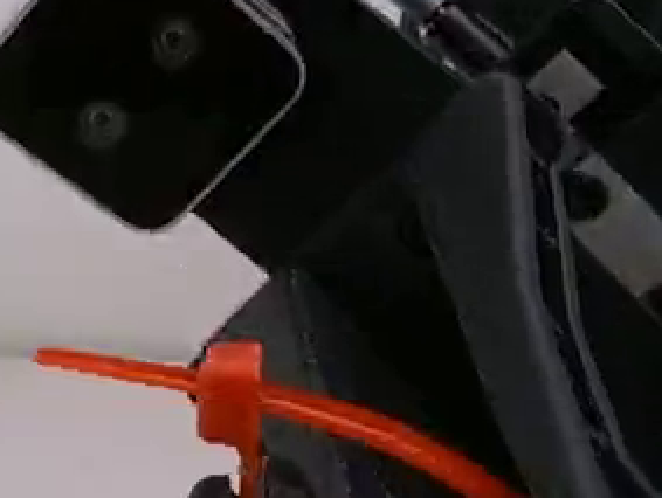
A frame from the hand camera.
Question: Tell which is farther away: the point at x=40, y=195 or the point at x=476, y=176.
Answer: the point at x=40, y=195

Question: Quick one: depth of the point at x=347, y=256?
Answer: 0.151 m

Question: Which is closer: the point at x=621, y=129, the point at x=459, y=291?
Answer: the point at x=459, y=291

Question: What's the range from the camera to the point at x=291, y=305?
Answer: 0.141 m

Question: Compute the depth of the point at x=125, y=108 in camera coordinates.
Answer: 0.149 m

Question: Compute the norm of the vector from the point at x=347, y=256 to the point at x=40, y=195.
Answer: 0.843 m

